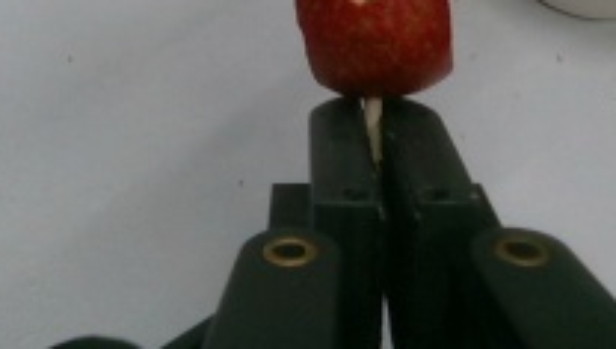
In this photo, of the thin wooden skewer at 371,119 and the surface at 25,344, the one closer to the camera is the thin wooden skewer at 371,119.
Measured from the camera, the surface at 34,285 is 123 mm away.
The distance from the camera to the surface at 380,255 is 78 mm.
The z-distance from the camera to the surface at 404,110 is 90 mm.
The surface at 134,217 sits 131 mm from the camera.
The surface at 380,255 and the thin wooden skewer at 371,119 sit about 21 mm from each other.
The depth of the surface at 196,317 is 123 mm.
